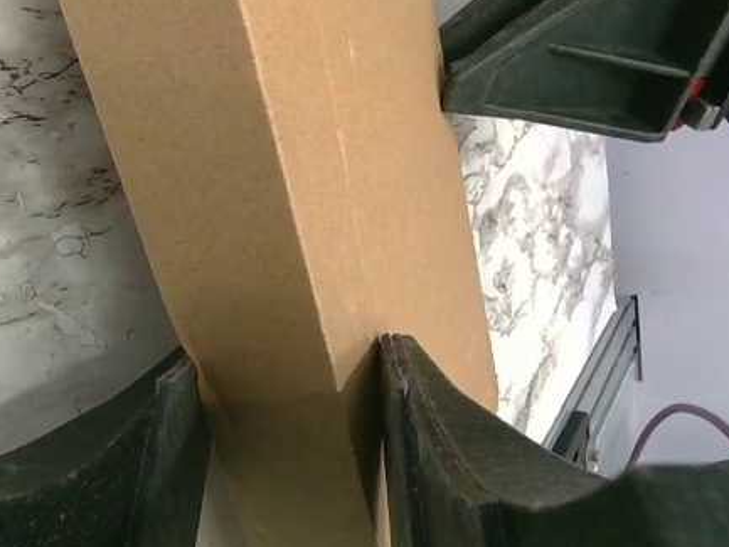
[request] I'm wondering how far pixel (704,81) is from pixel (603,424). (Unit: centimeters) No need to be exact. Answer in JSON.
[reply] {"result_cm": 40}
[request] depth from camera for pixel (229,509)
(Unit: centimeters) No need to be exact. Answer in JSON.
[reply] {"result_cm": 17}
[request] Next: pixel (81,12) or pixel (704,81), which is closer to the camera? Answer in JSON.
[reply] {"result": "pixel (81,12)"}
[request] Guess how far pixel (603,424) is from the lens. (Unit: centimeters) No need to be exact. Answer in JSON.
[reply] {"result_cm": 56}
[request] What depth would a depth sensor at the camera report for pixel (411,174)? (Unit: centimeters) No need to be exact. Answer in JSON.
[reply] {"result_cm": 17}
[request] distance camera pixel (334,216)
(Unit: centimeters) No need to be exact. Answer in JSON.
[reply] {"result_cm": 12}
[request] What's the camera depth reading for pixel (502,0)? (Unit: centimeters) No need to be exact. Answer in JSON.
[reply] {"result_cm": 21}
